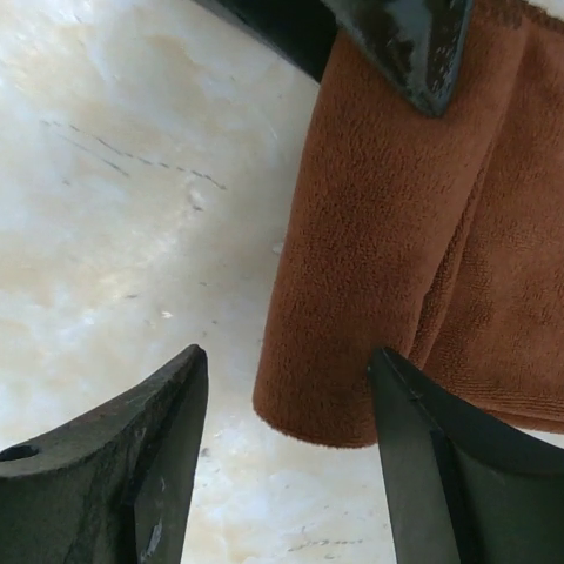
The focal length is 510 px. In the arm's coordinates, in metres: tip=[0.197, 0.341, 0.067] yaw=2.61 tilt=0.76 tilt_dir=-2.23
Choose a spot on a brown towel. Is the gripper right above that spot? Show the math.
Brown towel: pixel (483, 226)
Where the gripper would land: (290, 349)
Error right in the picture ≈ 0.075 m
Error up in the picture ≈ 0.038 m
Picture right, in the arm's axes = (cos(yaw), sin(yaw)) = (cos(2.61), sin(2.61)) = (-0.862, 0.507)
Picture up, in the arm's axes = (-sin(yaw), cos(yaw)) = (-0.507, -0.862)
Move = error right × picture right + error up × picture up = 0.075 × (-0.862, 0.507) + 0.038 × (-0.507, -0.862) = (-0.084, 0.005) m
Goal = tip + move = (0.197, 0.341) + (-0.084, 0.005) = (0.113, 0.346) m
Length of the move = √((-0.084)² + 0.005²) = 0.084 m
Lined up (within 0.02 m)? 0.084 ≥ 0.02, so no
